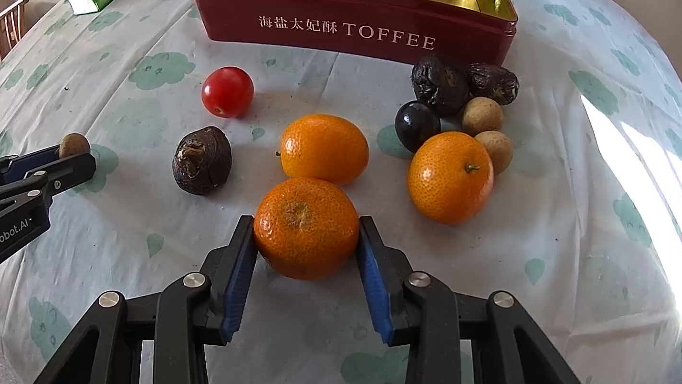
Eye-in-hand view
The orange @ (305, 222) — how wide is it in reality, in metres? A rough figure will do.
I'd put it at 0.04 metres.
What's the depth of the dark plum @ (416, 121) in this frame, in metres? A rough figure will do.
The dark plum @ (416, 121) sits about 0.14 metres away.
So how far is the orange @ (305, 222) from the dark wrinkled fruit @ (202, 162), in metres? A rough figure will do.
About 0.06 metres apart.
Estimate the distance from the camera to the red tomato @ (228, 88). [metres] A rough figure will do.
Roughly 0.16 metres.
